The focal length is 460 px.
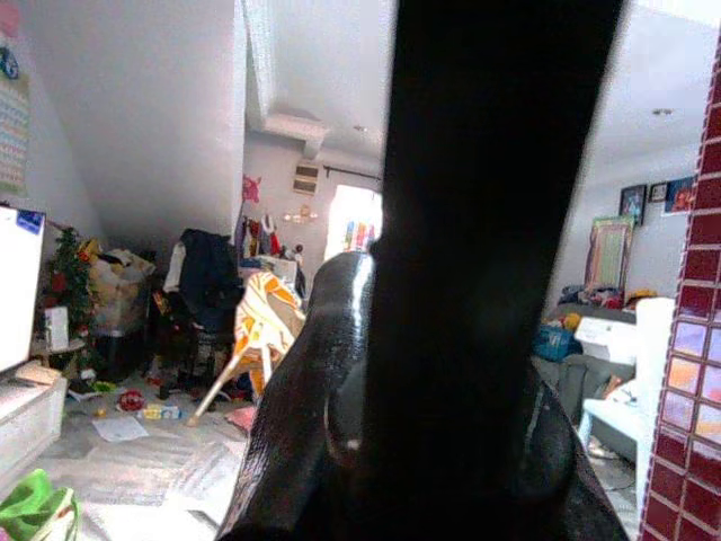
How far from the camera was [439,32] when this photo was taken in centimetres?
5.5

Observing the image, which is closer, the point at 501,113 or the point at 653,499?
the point at 501,113

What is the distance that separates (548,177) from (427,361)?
28 mm

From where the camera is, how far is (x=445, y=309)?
0.060 meters

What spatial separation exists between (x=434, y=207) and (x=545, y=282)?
1.7 centimetres

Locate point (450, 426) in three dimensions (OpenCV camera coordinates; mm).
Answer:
(12, 22, 62)

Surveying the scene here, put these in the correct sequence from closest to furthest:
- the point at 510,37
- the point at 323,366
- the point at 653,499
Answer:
the point at 510,37
the point at 323,366
the point at 653,499

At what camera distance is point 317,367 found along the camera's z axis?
0.248ft

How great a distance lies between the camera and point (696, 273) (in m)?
0.618

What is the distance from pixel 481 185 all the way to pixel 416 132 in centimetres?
1.0

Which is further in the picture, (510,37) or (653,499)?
(653,499)

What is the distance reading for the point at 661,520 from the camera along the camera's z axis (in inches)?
23.89

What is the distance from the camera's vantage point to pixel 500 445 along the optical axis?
6.1 cm

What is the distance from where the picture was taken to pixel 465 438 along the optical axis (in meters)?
0.062

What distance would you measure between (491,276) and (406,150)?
19mm

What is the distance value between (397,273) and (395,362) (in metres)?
0.012

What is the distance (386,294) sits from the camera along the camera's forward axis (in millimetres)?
61

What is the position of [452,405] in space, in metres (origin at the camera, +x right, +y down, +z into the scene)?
(0.012, 0.019, 0.062)

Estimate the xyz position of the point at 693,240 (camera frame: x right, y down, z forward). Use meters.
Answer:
(0.460, -0.036, 0.637)

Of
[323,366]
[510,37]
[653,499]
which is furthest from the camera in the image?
[653,499]

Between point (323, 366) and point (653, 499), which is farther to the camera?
point (653, 499)

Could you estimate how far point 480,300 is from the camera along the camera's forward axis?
0.060 metres

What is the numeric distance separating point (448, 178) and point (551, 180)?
0.013 m
